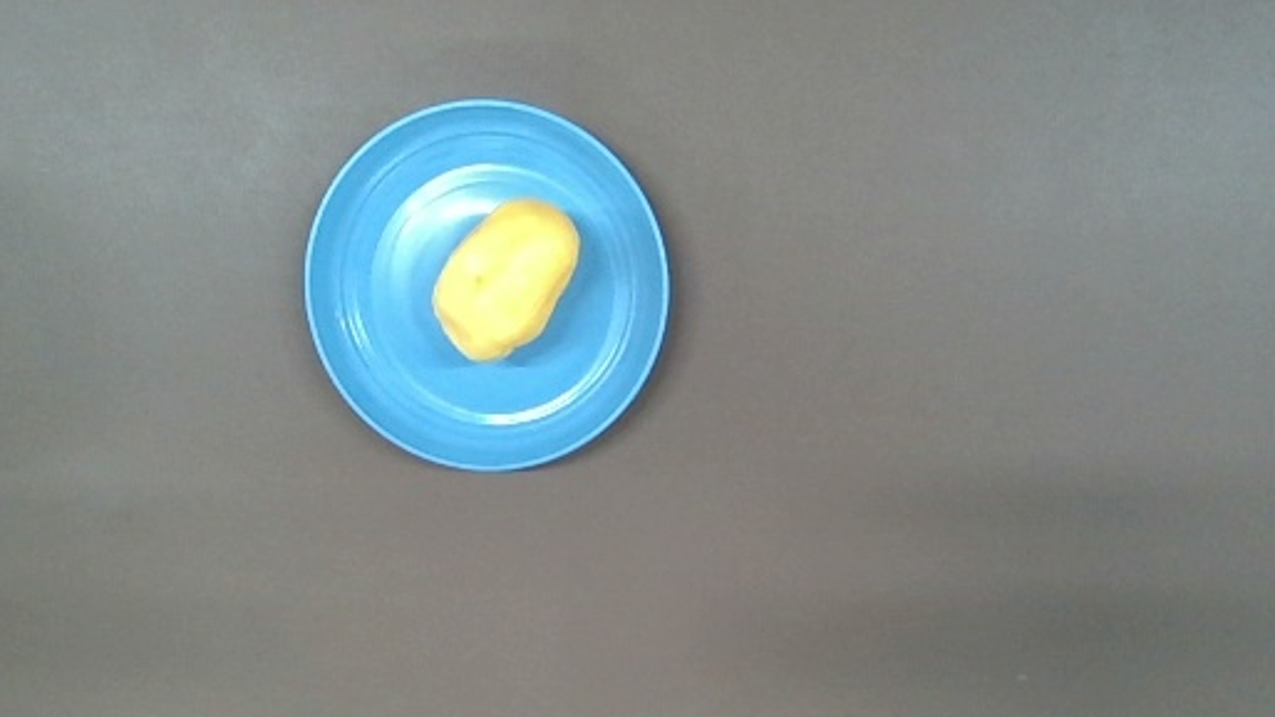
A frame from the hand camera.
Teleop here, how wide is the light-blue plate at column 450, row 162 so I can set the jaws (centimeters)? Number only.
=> 19.9
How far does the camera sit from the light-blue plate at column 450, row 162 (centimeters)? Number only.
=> 52.4
